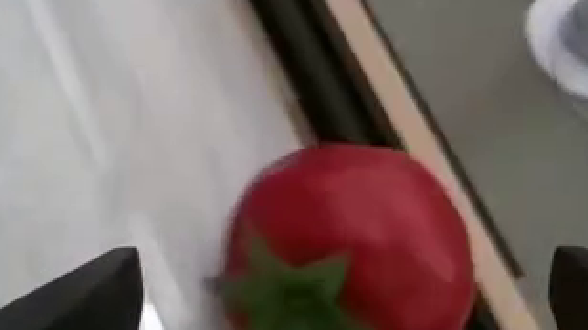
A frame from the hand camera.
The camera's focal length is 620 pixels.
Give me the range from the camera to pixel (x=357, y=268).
In camera coordinates, pixel (x=357, y=268) has a depth of 15 cm.

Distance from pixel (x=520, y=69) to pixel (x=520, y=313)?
The 3D distance between pixel (x=520, y=313) and pixel (x=520, y=69) comes to 134 cm.

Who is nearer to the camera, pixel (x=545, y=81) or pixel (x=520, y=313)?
Pixel (x=545, y=81) and pixel (x=520, y=313) differ in depth, and the closer of them is pixel (x=520, y=313).

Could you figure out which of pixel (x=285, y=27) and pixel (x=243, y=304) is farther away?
Of pixel (x=285, y=27) and pixel (x=243, y=304), the one with the larger depth is pixel (x=285, y=27).

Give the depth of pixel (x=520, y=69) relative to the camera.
The photo places pixel (x=520, y=69) at a depth of 144 cm.

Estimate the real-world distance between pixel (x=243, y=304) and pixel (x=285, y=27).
Between pixel (x=243, y=304) and pixel (x=285, y=27), the distance is 12 cm.

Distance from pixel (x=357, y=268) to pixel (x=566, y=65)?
The segment joining pixel (x=566, y=65) and pixel (x=357, y=268) has a length of 144 cm.

